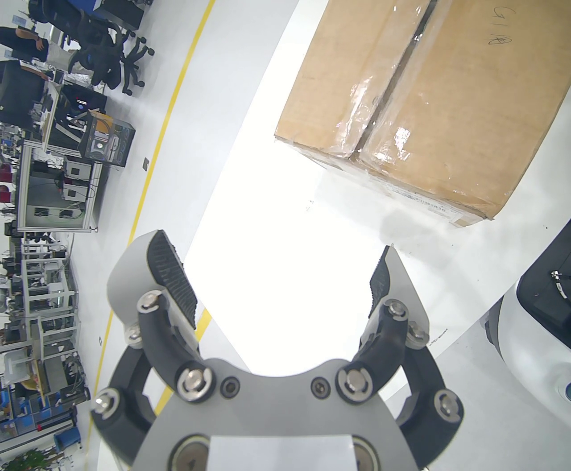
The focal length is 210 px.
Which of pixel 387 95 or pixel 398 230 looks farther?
pixel 398 230

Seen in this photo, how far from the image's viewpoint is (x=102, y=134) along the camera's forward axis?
85.69 inches

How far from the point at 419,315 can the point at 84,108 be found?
4.25 metres

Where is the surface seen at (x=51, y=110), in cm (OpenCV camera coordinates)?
(-220.6, -124.0, 186.3)

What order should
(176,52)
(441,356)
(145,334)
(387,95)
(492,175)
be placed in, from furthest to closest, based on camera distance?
1. (176,52)
2. (441,356)
3. (387,95)
4. (492,175)
5. (145,334)

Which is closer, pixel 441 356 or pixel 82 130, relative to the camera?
pixel 441 356

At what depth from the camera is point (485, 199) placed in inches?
6.25

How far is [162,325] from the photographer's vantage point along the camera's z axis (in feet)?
0.24

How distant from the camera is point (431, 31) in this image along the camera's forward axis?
170 mm

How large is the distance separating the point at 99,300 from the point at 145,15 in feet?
12.45

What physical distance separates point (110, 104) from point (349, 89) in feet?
13.20

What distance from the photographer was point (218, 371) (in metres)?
0.06

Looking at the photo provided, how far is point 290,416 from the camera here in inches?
2.03

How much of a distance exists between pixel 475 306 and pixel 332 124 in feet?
1.02

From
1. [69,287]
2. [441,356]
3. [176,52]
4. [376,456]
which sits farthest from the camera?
[69,287]

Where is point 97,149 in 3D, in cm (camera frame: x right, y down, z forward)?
(-197.7, -96.4, 222.3)

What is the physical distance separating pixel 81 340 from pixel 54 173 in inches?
116.70

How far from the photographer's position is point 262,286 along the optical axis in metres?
0.50

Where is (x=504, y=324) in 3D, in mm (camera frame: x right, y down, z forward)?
(563, 217, 482)

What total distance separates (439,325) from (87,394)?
559.2 cm

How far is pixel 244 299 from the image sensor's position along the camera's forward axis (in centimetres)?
52.8

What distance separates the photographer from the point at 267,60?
1.25 meters

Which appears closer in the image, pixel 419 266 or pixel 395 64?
pixel 395 64
